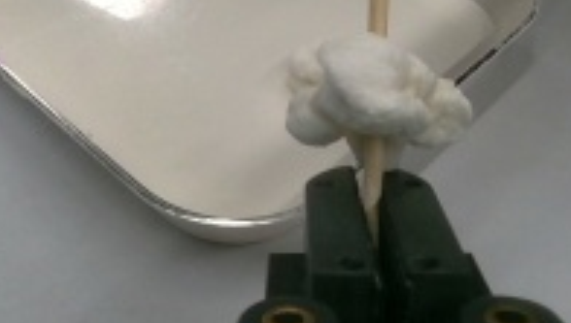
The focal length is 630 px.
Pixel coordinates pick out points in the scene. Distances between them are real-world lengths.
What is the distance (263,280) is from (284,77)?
0.07 m

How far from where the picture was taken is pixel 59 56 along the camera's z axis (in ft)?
0.61

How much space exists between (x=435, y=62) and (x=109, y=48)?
0.10 metres

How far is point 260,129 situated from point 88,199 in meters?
0.05

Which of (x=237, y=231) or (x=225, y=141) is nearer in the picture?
(x=237, y=231)

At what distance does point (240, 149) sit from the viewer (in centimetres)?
16.9

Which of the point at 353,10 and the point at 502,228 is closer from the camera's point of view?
the point at 502,228

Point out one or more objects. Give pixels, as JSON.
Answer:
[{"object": "marshmallow", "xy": [377, 94]}]

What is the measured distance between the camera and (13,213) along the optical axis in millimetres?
152

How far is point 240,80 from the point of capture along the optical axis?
0.19m

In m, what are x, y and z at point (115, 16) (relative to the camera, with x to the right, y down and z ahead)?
(-0.053, -0.046, 0.201)

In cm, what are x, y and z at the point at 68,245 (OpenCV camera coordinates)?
(-5.1, 2.0, 14.8)

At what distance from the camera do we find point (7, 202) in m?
0.15

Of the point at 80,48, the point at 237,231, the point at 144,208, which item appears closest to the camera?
the point at 237,231

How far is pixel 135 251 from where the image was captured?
148mm

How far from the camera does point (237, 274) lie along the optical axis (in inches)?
5.75

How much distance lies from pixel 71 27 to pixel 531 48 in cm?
14.9

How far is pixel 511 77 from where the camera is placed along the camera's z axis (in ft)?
0.66
